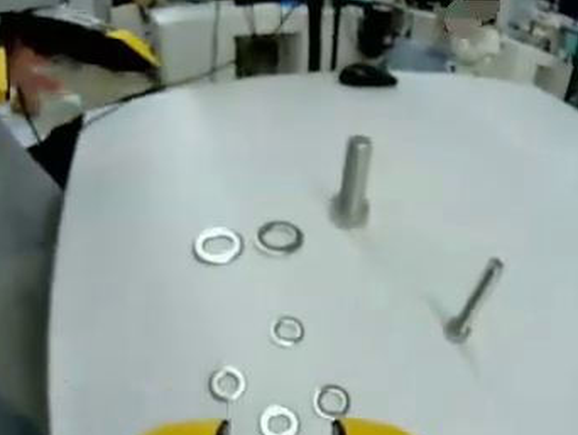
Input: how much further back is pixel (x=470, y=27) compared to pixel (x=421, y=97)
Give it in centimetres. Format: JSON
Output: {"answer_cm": 110.6}
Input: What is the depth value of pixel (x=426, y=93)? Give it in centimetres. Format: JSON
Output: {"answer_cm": 55.6}
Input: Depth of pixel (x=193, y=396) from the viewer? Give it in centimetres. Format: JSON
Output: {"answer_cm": 15.5}
